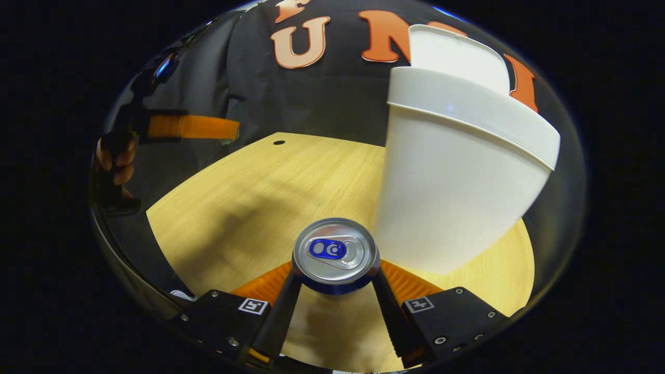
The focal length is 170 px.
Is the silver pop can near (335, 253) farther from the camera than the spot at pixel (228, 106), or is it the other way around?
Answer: spot at pixel (228, 106)
